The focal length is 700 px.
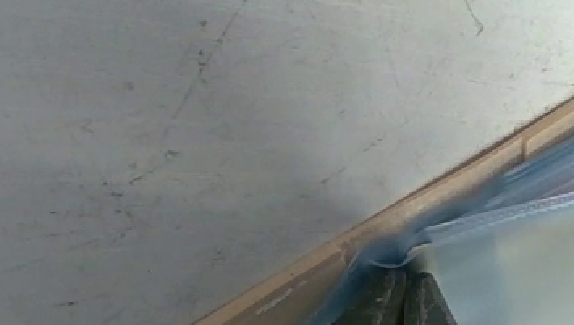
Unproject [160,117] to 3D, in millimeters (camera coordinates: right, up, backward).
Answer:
(-17, 6, -103)

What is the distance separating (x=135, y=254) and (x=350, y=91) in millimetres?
43

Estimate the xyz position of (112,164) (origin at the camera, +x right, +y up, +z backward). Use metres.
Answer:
(-0.024, 0.000, -0.104)

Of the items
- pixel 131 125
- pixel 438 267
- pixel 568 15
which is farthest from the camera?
pixel 438 267

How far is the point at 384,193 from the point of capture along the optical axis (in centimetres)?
13.3

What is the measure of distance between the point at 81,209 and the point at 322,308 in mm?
58

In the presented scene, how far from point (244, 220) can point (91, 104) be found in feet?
0.115

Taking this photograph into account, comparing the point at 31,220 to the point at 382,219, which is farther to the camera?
the point at 382,219

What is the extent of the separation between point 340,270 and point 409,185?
0.074 feet

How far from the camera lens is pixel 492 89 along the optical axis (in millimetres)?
129

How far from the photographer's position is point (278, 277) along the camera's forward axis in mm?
135

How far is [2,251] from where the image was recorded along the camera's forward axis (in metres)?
0.105

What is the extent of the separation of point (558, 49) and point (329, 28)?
5.2 centimetres

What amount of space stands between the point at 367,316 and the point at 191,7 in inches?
2.08

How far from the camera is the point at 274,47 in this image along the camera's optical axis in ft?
0.339

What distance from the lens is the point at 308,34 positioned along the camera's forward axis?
10.4 cm

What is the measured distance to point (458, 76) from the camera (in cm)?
12.3

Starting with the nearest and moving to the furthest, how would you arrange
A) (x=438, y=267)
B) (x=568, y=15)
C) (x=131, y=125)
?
(x=131, y=125)
(x=568, y=15)
(x=438, y=267)

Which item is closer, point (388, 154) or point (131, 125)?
point (131, 125)

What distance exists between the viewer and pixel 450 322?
105 mm

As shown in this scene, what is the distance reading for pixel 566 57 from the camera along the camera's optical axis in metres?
0.132

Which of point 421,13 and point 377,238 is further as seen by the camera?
point 377,238

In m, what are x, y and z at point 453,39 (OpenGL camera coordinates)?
(0.028, 0.021, -0.117)
